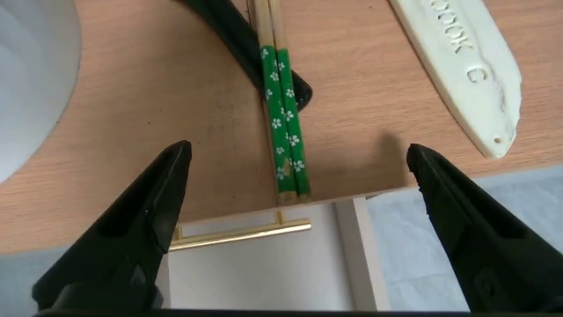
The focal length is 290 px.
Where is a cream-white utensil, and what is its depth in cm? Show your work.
Location: (465, 71)
Edge pixels: (435, 84), (506, 44)
Span in the image = √((506 − 435)² + (84 − 44)²) = 81 px
Physical span ≈ 4.3 cm
Depth = focal length × physical span / span in the image = 290 × 4.3 / 81 = 15.4 cm
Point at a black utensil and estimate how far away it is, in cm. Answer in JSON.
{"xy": [246, 44], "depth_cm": 14.6}
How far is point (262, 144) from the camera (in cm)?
14.1
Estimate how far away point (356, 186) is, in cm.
13.7
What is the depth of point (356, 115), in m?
0.15
